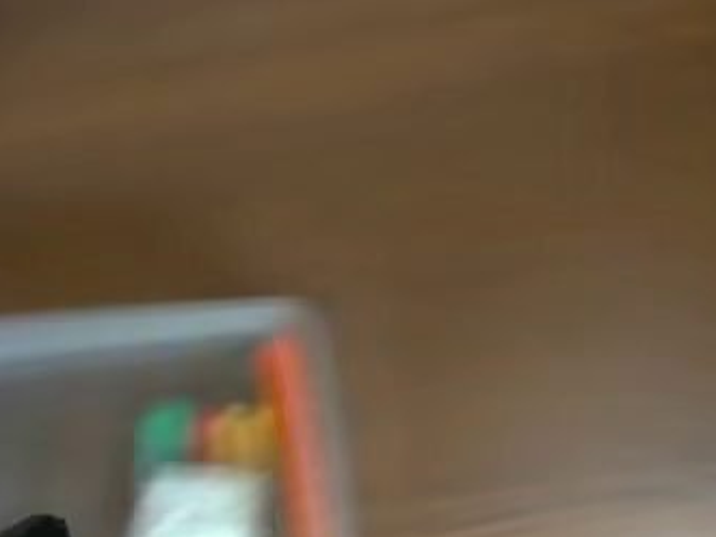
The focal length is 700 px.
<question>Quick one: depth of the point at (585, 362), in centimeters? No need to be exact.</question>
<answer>39 cm</answer>
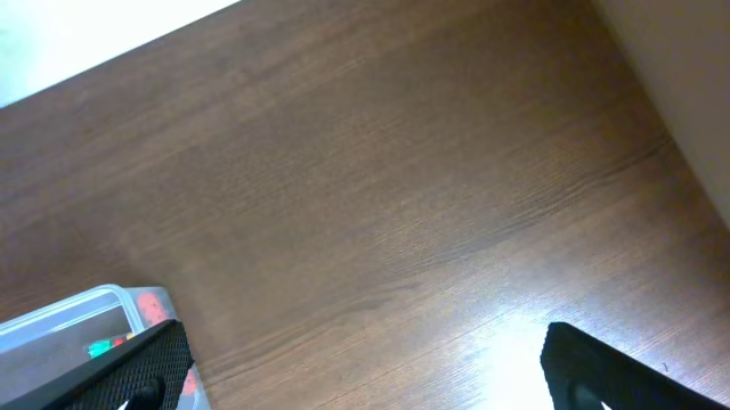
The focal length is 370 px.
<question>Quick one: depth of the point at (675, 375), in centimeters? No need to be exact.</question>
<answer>43 cm</answer>
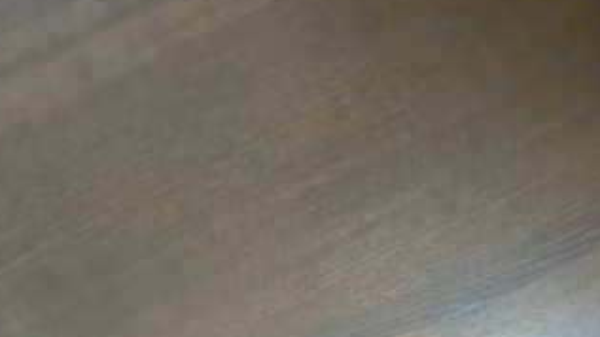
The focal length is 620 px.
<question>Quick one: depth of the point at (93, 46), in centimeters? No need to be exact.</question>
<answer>47 cm</answer>
